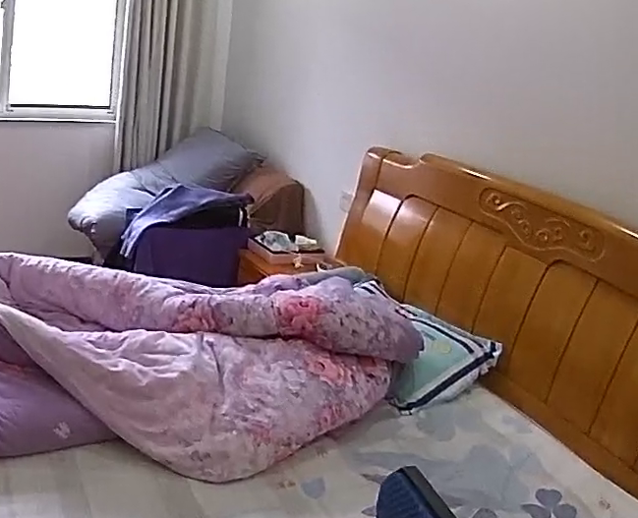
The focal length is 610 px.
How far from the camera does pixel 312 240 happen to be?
9.798ft

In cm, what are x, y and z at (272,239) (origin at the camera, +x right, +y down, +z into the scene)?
(-21.7, -9.2, 285.1)

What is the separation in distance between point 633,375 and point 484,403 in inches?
18.93

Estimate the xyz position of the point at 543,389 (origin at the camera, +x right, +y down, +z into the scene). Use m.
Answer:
(0.682, 0.359, 1.671)

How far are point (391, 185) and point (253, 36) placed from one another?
1587 mm

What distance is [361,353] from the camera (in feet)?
5.064

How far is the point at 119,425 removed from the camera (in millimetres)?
1204

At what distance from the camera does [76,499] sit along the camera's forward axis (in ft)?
3.390

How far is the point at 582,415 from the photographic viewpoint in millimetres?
1547

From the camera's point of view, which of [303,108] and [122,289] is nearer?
[122,289]

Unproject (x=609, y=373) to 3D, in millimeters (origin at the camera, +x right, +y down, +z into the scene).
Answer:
(819, 281, 1497)

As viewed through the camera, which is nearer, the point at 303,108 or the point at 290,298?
the point at 290,298

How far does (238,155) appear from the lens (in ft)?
10.156

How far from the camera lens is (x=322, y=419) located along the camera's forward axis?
54.10 inches

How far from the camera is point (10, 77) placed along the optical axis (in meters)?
3.062

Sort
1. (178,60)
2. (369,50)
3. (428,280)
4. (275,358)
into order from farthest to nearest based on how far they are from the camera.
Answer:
(178,60) > (369,50) > (428,280) > (275,358)

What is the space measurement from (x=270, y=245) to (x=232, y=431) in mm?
1576

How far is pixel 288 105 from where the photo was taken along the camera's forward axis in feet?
10.219

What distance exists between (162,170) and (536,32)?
6.832 ft

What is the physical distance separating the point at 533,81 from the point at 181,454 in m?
1.549

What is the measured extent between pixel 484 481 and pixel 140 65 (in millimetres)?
2903

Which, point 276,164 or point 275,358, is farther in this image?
point 276,164

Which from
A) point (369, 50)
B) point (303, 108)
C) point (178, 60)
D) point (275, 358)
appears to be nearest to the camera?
point (275, 358)
